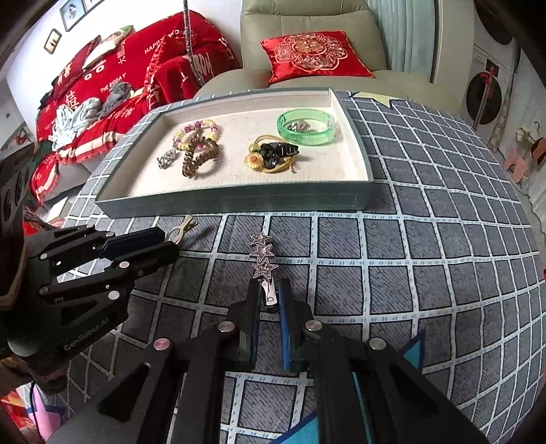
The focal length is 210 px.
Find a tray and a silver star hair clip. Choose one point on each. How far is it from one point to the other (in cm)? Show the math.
Tray: pixel (340, 184), depth ≈ 14.4 cm
Silver star hair clip: pixel (262, 267), depth ≈ 14.7 cm
Difference in the image plane ≈ 8.2 cm
Depth difference = 14.7 - 14.4 = 0.3 cm
Distance = √(difference in the image plane² + depth difference²) = √(8.2² + 0.3²) = 8.2 cm
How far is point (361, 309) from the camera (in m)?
0.13
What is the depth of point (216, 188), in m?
0.16
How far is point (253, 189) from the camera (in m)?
0.16
